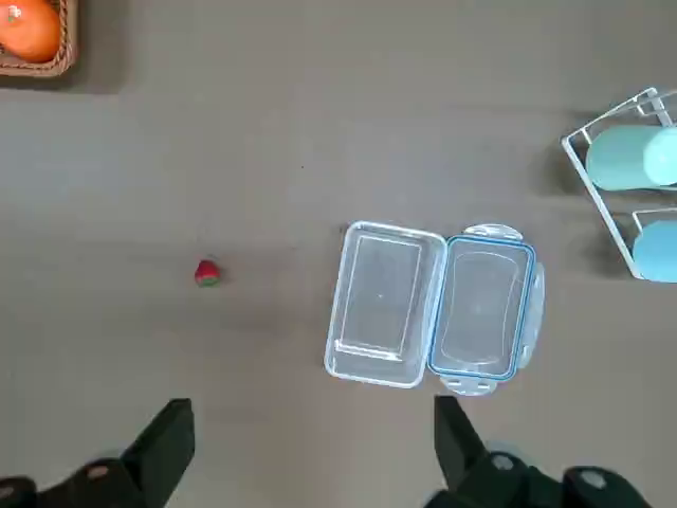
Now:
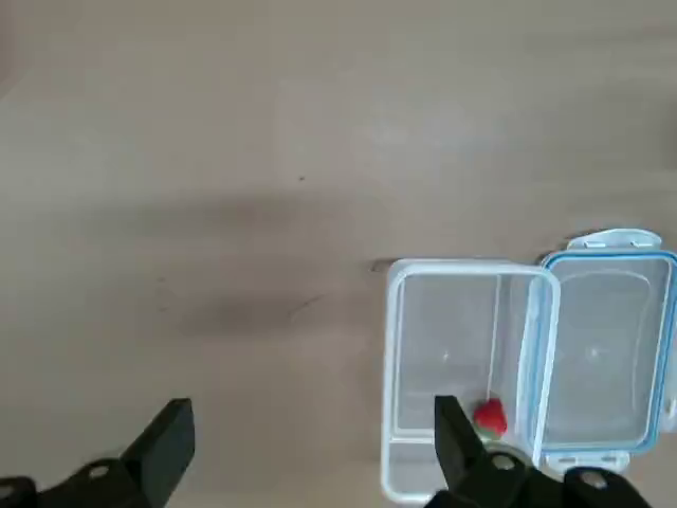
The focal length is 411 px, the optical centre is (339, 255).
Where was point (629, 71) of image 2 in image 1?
[508, 130]
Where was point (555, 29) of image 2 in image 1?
[465, 99]
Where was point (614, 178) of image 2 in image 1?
[496, 194]
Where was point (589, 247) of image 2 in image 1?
[477, 233]
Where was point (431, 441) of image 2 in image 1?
[364, 357]
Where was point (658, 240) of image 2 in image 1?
[520, 236]
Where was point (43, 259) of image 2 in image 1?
[129, 197]
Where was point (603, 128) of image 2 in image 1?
[491, 162]
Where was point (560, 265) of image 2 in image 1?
[456, 243]
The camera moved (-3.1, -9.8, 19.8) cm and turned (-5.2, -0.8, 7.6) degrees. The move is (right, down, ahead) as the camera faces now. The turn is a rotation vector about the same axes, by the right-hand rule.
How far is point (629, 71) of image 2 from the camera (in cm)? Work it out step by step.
Match in image 1: (508, 130)
Lens distortion: small
Without the rotation = (508, 130) rotated by (5.2, 0.8, -7.6) degrees = (500, 64)
Parallax in x = 500 − 629 = -129 px
Pixels from centre = 500 − 339 = 161 px
Depth = (focal length × move right − pixels from centre × move ahead) ÷ parallax = (411 × (-3.1) − 161 × 19.8) ÷ (-129) = (-1274.1 − 3187.8) ÷ (-129) = -4461.9 ÷ (-129) = 34.6 cm
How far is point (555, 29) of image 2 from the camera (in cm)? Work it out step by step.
Match in image 1: (465, 99)
Lens distortion: small
Without the rotation = (465, 99) rotated by (5.2, 0.8, -7.6) degrees = (451, 37)
Parallax in x = 451 − 555 = -104 px
Pixels from centre = 451 − 339 = 112 px
Depth = (focal length × move right − pixels from centre × move ahead) ÷ parallax = (411 × (-3.1) − 112 × 19.8) ÷ (-104) = (-1274.1 − 2217.6) ÷ (-104) = -3491.7 ÷ (-104) = 33.6 cm
